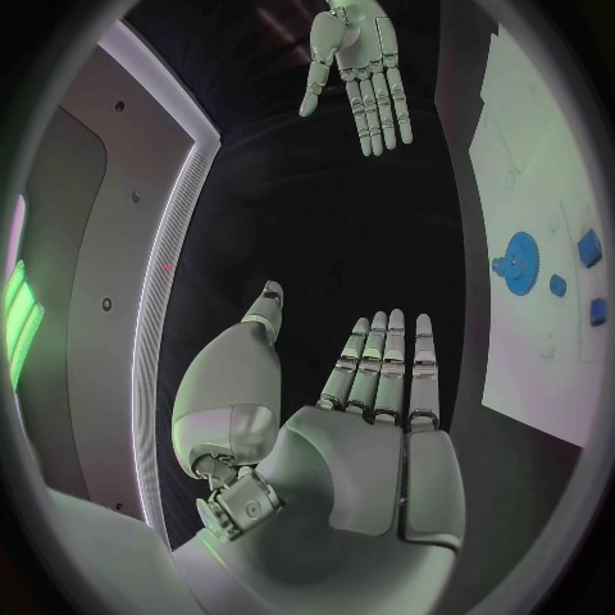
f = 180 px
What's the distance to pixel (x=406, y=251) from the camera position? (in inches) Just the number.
18.9

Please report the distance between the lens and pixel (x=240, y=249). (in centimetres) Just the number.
74.8

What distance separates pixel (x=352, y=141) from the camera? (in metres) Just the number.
0.612

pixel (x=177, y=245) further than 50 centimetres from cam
yes

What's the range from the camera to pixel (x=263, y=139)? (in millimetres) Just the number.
828

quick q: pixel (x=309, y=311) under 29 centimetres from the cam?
no

